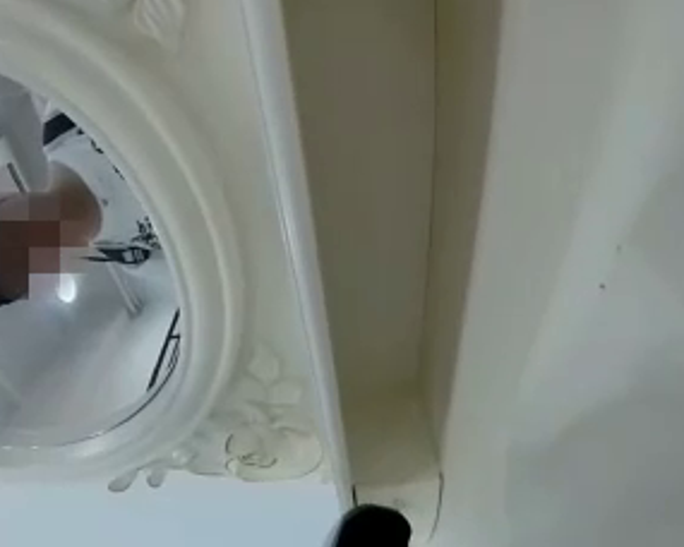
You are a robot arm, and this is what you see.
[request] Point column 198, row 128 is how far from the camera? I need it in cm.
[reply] 22
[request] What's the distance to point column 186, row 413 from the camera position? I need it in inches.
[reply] 13
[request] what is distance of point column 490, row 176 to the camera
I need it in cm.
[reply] 18
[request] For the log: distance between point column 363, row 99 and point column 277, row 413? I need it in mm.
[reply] 289
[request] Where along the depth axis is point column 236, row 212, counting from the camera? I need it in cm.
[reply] 25
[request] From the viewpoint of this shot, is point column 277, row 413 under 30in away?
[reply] Yes
